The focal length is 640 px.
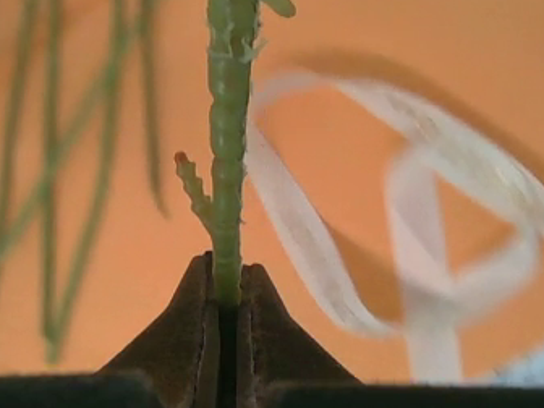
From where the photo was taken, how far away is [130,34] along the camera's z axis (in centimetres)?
33.3

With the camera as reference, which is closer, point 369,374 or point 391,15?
point 391,15

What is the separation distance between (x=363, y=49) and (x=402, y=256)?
0.343 ft

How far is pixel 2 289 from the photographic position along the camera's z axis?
14.56 inches

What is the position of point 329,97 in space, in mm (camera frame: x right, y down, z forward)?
(28, -53, 319)

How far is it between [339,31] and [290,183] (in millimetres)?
79

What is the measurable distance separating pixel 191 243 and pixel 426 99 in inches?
5.59

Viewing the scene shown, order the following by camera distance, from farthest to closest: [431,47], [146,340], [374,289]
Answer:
[374,289]
[431,47]
[146,340]

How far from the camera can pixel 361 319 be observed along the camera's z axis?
331 millimetres

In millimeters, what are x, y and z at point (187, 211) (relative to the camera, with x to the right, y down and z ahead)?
(-46, 4, 341)

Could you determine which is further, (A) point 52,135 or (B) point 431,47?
(A) point 52,135

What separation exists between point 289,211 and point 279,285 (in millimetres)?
41

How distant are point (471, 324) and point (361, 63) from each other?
14.0 cm

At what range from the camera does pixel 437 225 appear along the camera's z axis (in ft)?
1.04

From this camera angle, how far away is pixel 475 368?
32.4cm

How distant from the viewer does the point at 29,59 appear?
0.35 meters

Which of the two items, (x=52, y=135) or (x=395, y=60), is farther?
(x=52, y=135)

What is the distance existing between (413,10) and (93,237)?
8.16 inches

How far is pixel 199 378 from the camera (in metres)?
0.08

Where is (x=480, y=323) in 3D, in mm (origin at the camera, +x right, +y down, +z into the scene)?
(103, 59, 321)

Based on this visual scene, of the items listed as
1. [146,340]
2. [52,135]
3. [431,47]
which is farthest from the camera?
[52,135]

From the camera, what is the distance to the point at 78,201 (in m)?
0.35

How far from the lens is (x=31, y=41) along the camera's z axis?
13.56 inches
